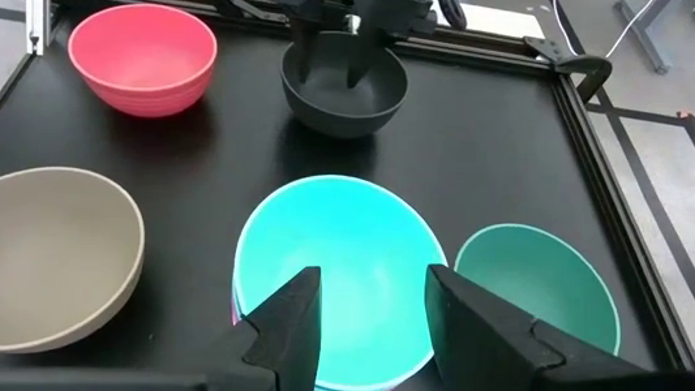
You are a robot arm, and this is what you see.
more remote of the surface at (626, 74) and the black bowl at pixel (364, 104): surface at (626, 74)
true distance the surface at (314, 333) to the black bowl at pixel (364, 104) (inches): 18.5
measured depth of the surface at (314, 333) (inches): 3.4
